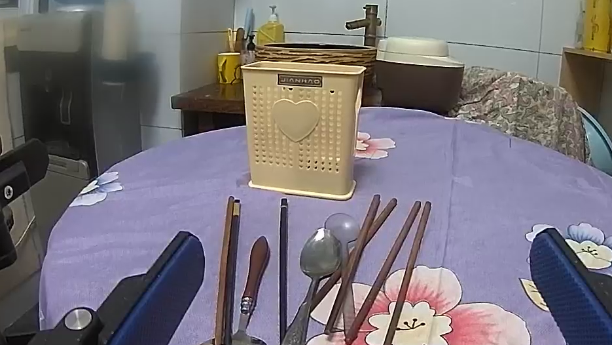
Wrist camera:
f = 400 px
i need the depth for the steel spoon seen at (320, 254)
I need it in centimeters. 33.0cm
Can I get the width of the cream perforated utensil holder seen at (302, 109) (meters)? 0.133m
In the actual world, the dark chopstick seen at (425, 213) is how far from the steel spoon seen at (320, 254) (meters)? 0.156m
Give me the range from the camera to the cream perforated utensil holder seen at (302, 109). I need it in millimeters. 455mm
